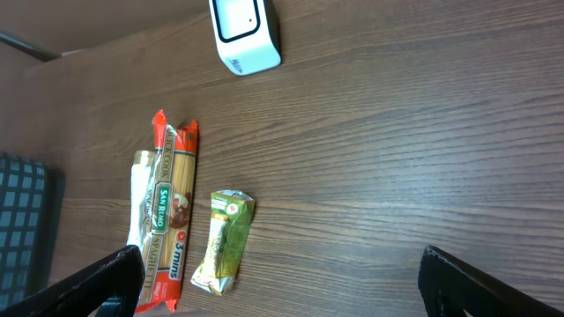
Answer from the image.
In order to align with the pasta pack near (163, 168), should the arm translate left or right? left
how far forward must the claw go to be level with the pasta pack near (163, 168)
Round it. around 33 cm
